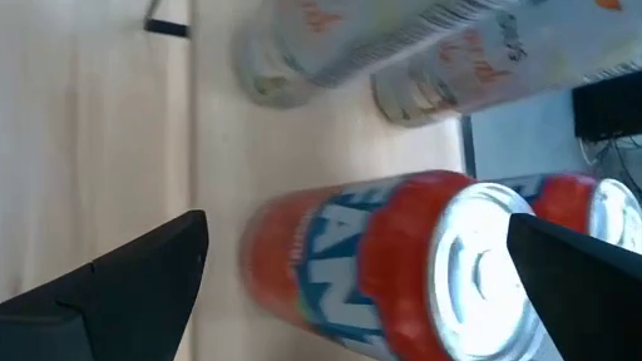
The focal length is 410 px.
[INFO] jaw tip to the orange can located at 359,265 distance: 1.4cm
